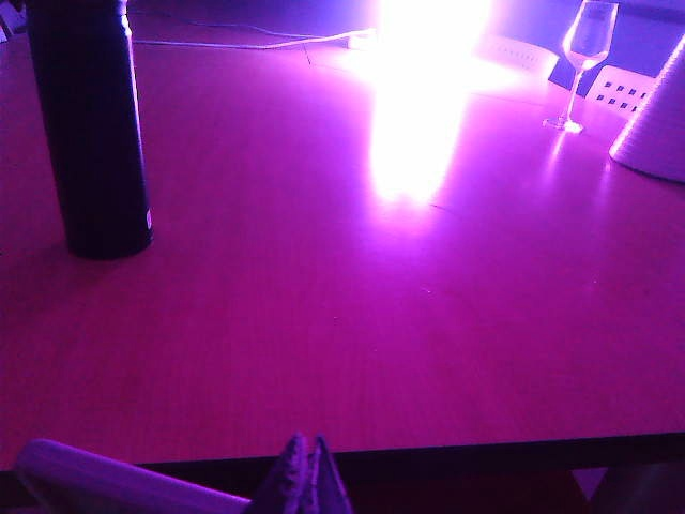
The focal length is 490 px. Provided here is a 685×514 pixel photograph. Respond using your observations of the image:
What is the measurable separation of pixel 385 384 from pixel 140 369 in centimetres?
15.1

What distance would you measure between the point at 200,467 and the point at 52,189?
390 millimetres

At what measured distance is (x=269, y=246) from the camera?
0.442 metres

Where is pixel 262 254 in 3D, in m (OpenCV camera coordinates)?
(-0.076, -0.001, 0.428)

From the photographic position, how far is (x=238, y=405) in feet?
0.920

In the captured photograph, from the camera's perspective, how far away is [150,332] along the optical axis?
0.330m

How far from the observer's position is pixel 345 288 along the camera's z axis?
394 mm

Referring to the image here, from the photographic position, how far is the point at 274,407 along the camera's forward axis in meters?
0.281

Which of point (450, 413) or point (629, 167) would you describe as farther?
point (629, 167)

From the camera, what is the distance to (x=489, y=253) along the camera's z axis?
0.471 meters

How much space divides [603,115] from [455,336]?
3.012 feet

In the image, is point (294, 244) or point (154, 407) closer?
point (154, 407)

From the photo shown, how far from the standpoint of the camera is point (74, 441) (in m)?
0.252

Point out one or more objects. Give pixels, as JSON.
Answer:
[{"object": "black thermos cup", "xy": [92, 129]}]

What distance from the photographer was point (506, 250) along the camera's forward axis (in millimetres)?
481

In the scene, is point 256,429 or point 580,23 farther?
point 580,23

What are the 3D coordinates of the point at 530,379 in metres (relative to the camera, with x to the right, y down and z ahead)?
(0.120, 0.082, 0.322)

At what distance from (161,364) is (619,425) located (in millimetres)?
282
